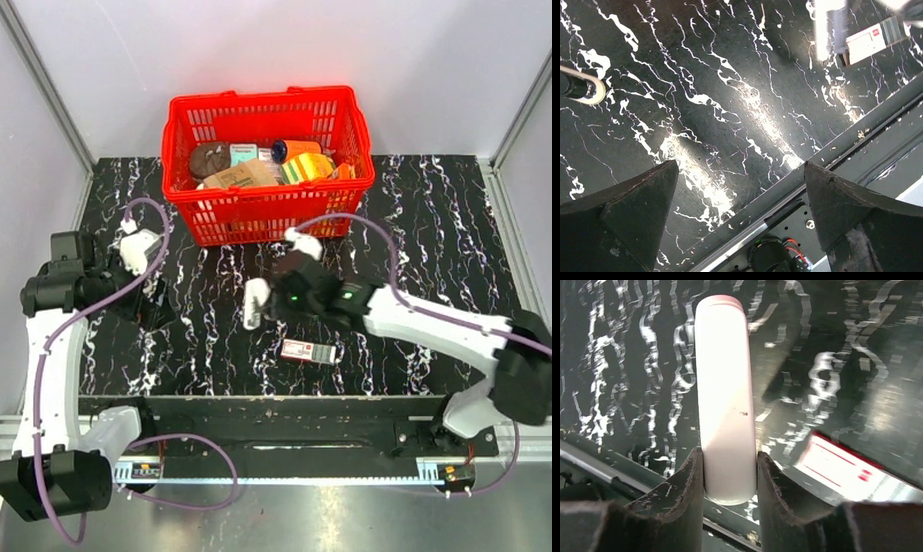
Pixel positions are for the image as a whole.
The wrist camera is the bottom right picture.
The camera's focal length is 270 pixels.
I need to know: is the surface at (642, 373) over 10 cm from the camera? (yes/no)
yes
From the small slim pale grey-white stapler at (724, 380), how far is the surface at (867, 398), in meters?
0.17 m
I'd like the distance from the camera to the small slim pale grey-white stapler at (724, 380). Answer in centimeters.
Its depth is about 13 cm.
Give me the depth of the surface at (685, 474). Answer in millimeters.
Maybe 112 mm.
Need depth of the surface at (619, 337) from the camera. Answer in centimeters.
It's about 35 cm away.
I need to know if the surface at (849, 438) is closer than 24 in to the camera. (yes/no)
yes
